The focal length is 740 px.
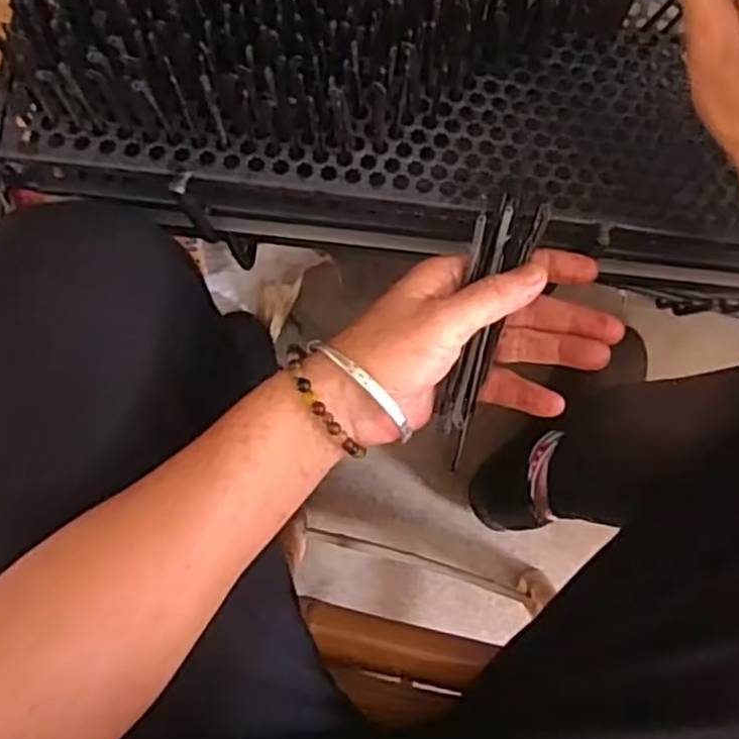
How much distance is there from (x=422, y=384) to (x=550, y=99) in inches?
6.79

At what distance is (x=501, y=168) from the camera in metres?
0.366

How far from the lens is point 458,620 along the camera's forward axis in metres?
0.795

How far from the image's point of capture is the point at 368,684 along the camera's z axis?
53.6 centimetres

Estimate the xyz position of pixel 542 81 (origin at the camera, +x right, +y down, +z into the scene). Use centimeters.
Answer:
(9.5, -15.5, 37.7)

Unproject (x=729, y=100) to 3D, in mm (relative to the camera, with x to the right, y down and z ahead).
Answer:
(154, -115, 290)

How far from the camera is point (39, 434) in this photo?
363 mm

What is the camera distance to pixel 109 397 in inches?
13.88

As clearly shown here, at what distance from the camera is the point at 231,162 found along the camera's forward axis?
1.205 ft

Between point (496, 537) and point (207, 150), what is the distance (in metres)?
0.561

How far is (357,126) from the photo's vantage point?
367 mm

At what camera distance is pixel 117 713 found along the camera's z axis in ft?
1.099

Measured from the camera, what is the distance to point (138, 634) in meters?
0.321

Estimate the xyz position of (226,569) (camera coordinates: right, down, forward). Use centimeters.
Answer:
(-5.9, 8.8, 34.3)
